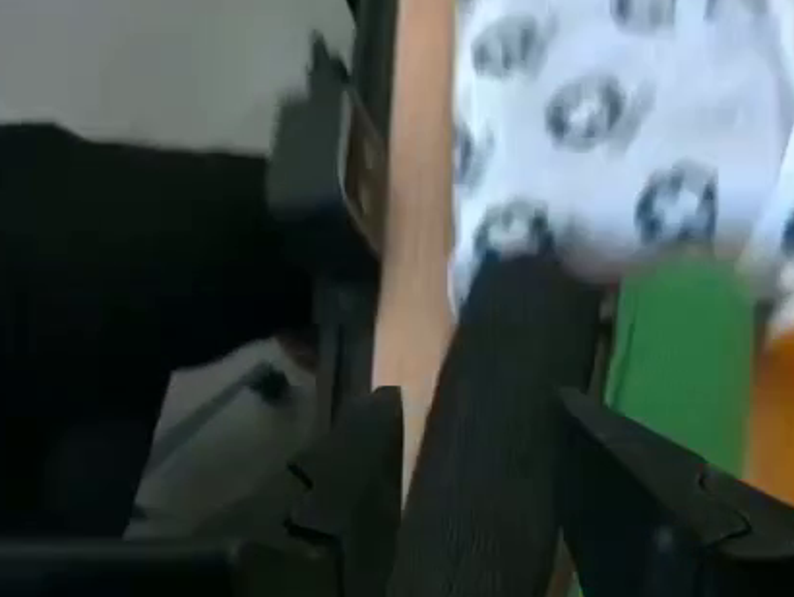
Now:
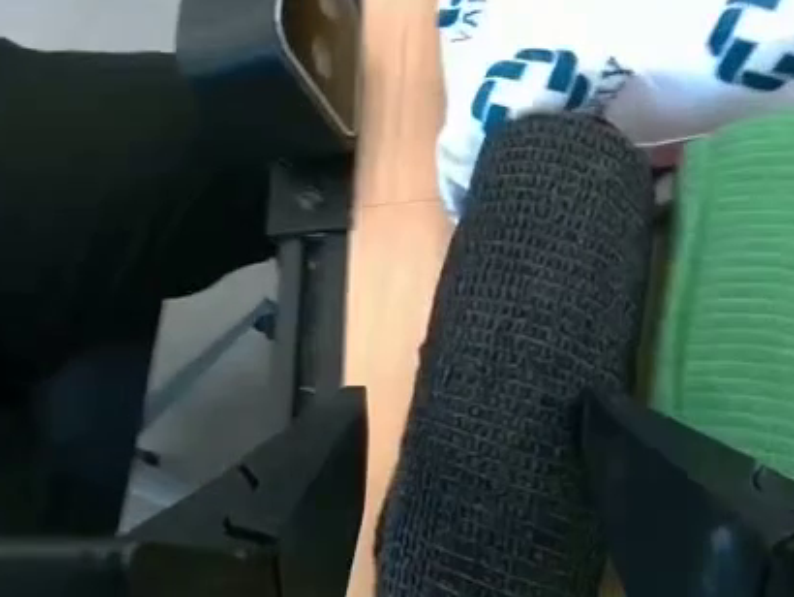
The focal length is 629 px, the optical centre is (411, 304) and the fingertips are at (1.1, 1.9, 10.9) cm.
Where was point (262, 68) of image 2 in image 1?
[326, 211]
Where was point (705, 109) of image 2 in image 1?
[634, 250]
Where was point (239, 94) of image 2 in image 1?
[307, 226]
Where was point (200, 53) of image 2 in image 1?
[285, 204]
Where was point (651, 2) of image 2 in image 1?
[597, 179]
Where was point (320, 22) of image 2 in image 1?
[364, 172]
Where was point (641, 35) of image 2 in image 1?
[591, 200]
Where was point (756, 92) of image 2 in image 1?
[666, 248]
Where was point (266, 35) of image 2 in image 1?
[332, 189]
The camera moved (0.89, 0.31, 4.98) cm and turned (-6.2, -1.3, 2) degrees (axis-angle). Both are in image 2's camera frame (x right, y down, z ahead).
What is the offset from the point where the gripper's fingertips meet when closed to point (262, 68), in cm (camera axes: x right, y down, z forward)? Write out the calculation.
Match in image 1: (326, 211)
Lens distortion: small
Corrected for the turn = (326, 211) rotated by (6.2, 1.3, -2) degrees = (334, 143)
Shift in y = 143 - 68 = 75 px
Pixels from centre = 143 - 304 = -161 px
Depth = (focal length × move down - pixels from centre × move ahead) / shift = (629 × 0.31 - (-161) × 4.98) / 75 = (194.99 - (-801.78)) / 75 = 996.77 / 75 = 13.3 cm
Right of the camera = (x - centre x) × depth / focal length = (262 - 411) × 13.3 / 629 = -3.2 cm
Down from the camera = (y - centre y) × depth / focal length = (68 - 304) × 13.3 / 629 = -5.0 cm
From the fingertips = (right, down, depth) - fingertips = (-3.2, -5.0, 13.3) - (1.1, 1.9, 10.9) = (-4.3, -6.9, 2.4) cm
If I closed now, would that point be between the fingertips? no
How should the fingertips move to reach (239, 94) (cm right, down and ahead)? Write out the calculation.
Match in image 1: (307, 226)
Lens distortion: small
Corrected for the turn = (307, 226) rotated by (6.2, 1.3, -2) degrees = (316, 160)
Shift in x = 316 - 239 = 77 px
Pixels from centre = 316 - 411 = -95 px
Depth = (focal length × move right - pixels from centre × move ahead) / shift = (629 × 0.89 - (-95) × 4.98) / 77 = (559.81 - (-473.1)) / 77 = 1032.91 / 77 = 13.4 cm
Right of the camera = (x - centre x) × depth / focal length = (239 - 411) × 13.4 / 629 = -3.7 cm
Down from the camera = (y - centre y) × depth / focal length = (94 - 304) × 13.4 / 629 = -4.5 cm
From the fingertips = (right, down, depth) - fingertips = (-3.7, -4.5, 13.4) - (1.1, 1.9, 10.9) = (-4.8, -6.4, 2.5) cm
If I closed now, would that point be between the fingertips? no
